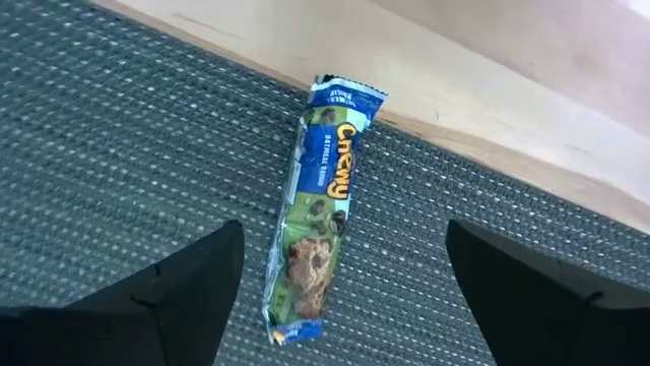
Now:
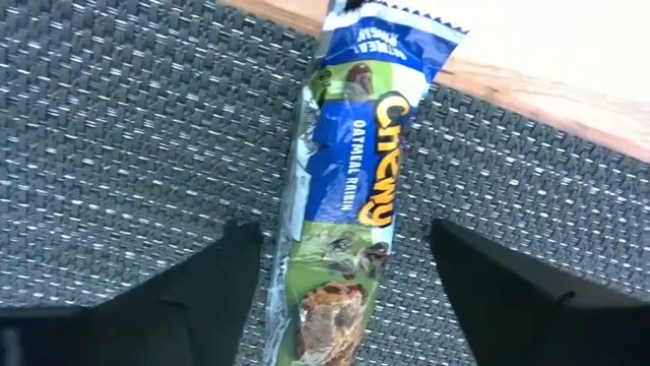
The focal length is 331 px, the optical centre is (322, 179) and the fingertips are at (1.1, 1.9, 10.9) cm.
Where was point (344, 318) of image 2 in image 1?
[317, 261]
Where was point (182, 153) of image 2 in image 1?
[225, 155]
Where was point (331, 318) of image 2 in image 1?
[309, 260]
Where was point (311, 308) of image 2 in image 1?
[297, 251]
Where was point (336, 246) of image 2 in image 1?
[314, 210]
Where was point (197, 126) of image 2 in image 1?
[236, 139]
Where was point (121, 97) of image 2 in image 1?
[194, 119]
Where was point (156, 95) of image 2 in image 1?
[214, 119]
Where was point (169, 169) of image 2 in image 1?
[215, 164]
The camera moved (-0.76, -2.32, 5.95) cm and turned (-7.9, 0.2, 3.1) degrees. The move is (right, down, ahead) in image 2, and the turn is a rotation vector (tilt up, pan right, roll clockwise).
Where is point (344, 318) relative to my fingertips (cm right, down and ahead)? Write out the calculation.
Match in image 1: (317, 261)
Lens distortion: small
Without the rotation = (317, 261) rotated by (7.9, -0.2, -3.1) degrees = (319, 214)
Shift in y = 214 - 318 = -104 px
Pixels from centre = 214 - 179 = 35 px
Depth = (focal length * move down - pixels from centre * move ahead) / shift = (331 * (-2.32) - 35 * 5.95) / (-104) = (-767.92 - 208.25) / (-104) = -976.17 / (-104) = 9.4 cm
Right of the camera = (x - centre x) * depth / focal length = (344 - 322) * 9.4 / 331 = 0.6 cm
Down from the camera = (y - centre y) * depth / focal length = (318 - 179) * 9.4 / 331 = 3.9 cm
Offset = (right, down, depth) - fingertips = (0.6, 3.9, 9.4) - (1.1, 1.9, 10.9) = (-0.5, 2.0, -1.5) cm
If I closed now, would that point be between the fingertips? maybe
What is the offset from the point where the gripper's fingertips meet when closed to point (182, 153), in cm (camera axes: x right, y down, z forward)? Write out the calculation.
Match in image 1: (225, 155)
Lens distortion: small
Without the rotation = (225, 155) rotated by (7.9, -0.2, -3.1) degrees = (219, 114)
Shift in y = 114 - 153 = -39 px
Pixels from centre = 114 - 179 = -65 px
Depth = (focal length * move down - pixels from centre * move ahead) / shift = (331 * (-2.32) - (-65) * 5.95) / (-39) = (-767.92 - (-386.75)) / (-39) = -381.17 / (-39) = 9.8 cm
Right of the camera = (x - centre x) * depth / focal length = (182 - 322) * 9.8 / 331 = -4.1 cm
Down from the camera = (y - centre y) * depth / focal length = (153 - 179) * 9.8 / 331 = -0.8 cm
Offset = (right, down, depth) - fingertips = (-4.1, -0.8, 9.8) - (1.1, 1.9, 10.9) = (-5.2, -2.7, -1.1) cm
If I closed now, would that point be between the fingertips? no
